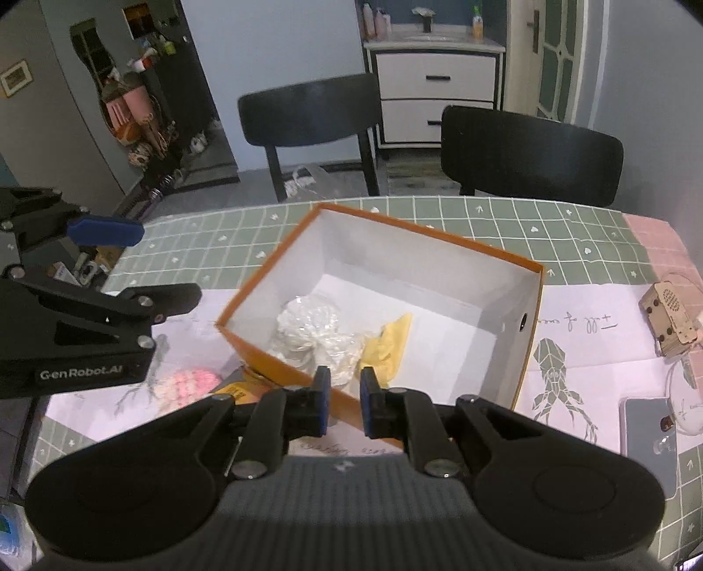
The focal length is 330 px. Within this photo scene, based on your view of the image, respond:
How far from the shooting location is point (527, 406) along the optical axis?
33.6 cm

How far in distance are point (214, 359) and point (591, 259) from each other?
24.65 inches

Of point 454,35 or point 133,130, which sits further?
point 133,130

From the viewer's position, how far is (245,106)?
2.690 feet

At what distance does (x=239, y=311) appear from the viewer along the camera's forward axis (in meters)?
0.35

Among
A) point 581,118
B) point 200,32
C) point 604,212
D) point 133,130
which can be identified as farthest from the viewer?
point 133,130

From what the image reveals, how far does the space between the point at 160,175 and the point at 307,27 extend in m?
1.76

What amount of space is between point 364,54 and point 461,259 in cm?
167.1

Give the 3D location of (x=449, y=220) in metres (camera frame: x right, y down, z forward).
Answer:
(0.177, -0.131, 0.542)

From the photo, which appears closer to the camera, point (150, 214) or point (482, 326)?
point (482, 326)

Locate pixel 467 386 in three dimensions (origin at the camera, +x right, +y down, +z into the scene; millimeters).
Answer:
(143, 109, 366)

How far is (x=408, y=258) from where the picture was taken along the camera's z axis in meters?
0.42

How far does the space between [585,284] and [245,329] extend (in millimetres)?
502

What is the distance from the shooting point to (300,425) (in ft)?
0.29

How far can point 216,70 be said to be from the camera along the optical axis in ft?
4.84

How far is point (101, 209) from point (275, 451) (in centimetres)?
284.9

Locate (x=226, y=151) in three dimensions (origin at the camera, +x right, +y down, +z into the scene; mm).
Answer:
(-1043, -1240, 2513)

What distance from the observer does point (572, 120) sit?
85.0cm

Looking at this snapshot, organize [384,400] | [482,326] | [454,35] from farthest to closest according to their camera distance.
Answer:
[454,35] > [482,326] > [384,400]

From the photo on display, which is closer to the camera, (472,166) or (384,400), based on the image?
(384,400)

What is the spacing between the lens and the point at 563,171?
550 mm

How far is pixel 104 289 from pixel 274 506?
2.454 ft

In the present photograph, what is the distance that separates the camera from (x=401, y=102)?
5.541 ft
